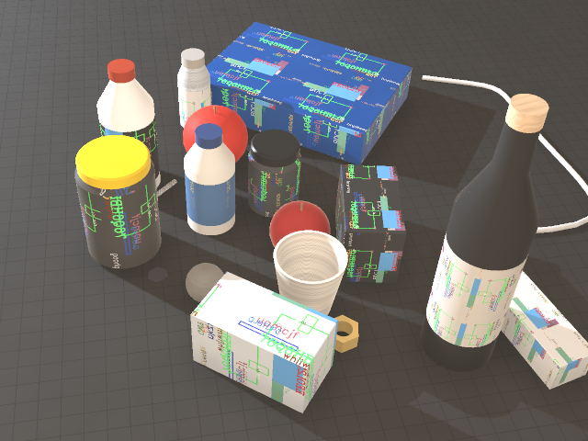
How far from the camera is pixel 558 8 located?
1376 millimetres

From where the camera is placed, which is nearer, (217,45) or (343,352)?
(343,352)

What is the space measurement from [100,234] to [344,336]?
0.280m

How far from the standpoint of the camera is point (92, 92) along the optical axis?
3.663 feet

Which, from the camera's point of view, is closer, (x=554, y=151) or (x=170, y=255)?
(x=170, y=255)

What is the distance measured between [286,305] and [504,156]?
251mm

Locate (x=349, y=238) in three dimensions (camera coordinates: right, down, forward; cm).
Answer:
(5.9, 1.9, 82.4)

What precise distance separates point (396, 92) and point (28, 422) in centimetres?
63.8

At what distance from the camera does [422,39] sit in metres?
1.274

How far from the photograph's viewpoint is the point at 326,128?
1.009 meters

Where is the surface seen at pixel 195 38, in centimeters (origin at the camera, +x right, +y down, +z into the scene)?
(-15.8, -29.2, 124.1)

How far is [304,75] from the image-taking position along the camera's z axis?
1080 mm

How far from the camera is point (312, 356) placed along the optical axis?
70.4 centimetres

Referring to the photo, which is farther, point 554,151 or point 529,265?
point 554,151

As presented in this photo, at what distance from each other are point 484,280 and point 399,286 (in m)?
0.183

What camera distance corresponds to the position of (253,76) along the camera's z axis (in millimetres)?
1072

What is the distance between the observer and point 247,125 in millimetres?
1069

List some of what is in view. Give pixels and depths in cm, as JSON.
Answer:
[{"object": "bottle", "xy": [209, 182], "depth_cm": 85.9}]
